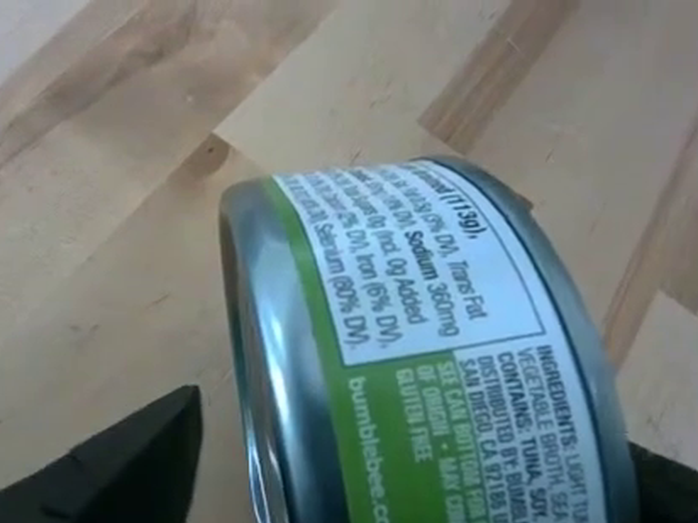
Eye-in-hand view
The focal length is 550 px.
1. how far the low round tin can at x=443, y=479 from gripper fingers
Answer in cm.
5.7
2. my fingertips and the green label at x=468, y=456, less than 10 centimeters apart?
Yep.
